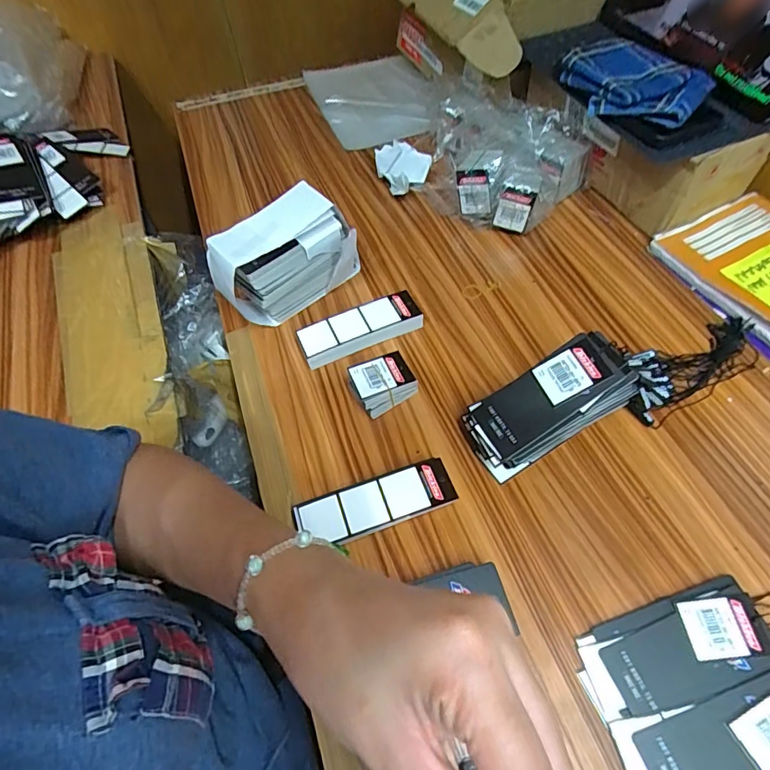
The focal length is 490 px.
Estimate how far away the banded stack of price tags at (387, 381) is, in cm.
43.6
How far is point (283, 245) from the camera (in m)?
0.45
